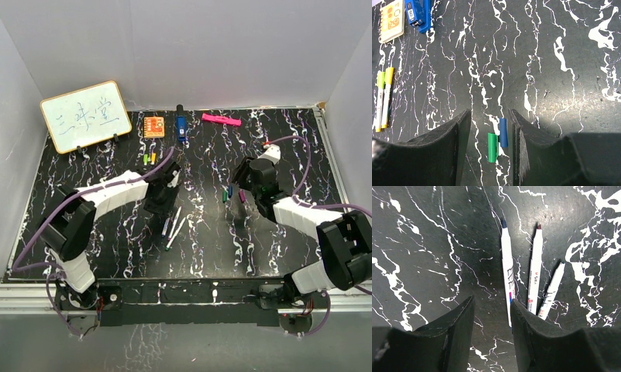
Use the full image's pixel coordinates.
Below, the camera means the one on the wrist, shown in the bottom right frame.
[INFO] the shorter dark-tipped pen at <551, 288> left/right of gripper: right
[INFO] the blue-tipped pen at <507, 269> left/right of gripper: right
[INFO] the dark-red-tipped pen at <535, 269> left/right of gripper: right
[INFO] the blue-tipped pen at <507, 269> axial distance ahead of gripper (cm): 2
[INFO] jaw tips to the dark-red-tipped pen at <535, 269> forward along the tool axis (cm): 2
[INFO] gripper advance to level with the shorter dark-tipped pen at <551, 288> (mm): 17
